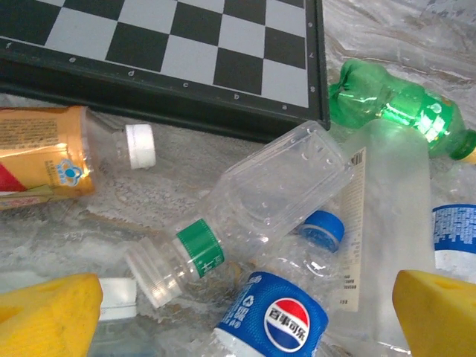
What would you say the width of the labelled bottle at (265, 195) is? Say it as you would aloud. five centimetres
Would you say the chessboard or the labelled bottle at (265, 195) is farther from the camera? the chessboard
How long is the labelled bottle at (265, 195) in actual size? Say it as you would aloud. sixteen centimetres
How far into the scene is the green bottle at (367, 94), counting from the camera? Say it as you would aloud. twenty-five centimetres
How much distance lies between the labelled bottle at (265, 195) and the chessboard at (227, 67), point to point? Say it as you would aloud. twelve centimetres
